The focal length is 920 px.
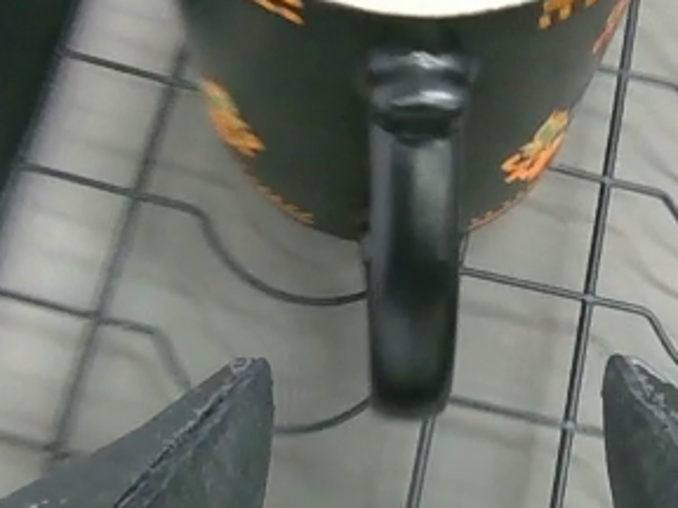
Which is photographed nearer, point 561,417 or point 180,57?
point 561,417

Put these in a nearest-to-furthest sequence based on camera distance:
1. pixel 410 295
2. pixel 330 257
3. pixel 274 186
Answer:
1. pixel 410 295
2. pixel 274 186
3. pixel 330 257

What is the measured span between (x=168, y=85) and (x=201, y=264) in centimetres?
5.5

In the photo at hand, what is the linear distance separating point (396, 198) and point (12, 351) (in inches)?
5.49

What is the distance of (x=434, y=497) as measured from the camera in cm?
23.9

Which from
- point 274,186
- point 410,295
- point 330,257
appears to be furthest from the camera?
point 330,257

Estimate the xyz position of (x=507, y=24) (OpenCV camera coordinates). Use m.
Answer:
(0.028, -0.038, 0.149)

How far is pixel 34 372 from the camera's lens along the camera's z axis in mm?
251

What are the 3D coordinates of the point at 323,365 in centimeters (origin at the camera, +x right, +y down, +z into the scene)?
(-0.4, 3.0, 25.0)

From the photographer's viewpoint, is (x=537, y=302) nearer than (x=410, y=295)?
No

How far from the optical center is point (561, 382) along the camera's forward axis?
0.803 feet

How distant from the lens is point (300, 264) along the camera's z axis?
25.9 centimetres

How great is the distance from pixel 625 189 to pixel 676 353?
0.050 meters

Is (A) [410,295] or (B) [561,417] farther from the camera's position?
(B) [561,417]

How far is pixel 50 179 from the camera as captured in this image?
0.266m

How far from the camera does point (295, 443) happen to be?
245mm

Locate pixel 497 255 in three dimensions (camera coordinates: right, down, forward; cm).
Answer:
(4.5, 0.0, 25.6)

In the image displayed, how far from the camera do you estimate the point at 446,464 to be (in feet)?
0.791

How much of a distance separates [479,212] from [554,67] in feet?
0.218

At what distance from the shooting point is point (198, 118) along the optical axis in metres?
0.272

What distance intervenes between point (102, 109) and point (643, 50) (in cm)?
16.2

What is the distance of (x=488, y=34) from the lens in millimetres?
150

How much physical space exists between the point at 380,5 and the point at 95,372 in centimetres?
14.6
